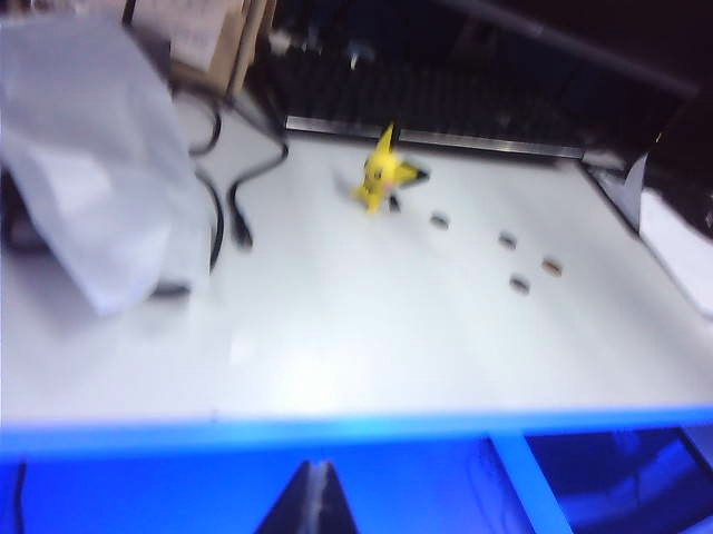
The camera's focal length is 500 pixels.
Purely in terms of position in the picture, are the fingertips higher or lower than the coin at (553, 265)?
Lower.
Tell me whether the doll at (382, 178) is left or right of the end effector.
Right.
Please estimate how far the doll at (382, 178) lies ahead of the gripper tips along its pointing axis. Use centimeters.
33.3 centimeters.
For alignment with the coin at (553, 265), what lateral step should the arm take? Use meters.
Right: 0.183 meters.
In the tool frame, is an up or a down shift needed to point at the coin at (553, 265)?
Down.
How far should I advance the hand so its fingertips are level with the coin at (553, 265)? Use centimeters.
35.8 centimeters.
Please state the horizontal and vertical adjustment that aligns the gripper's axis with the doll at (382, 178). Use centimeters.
Right: 2.0 centimeters, then down: 5.6 centimeters.
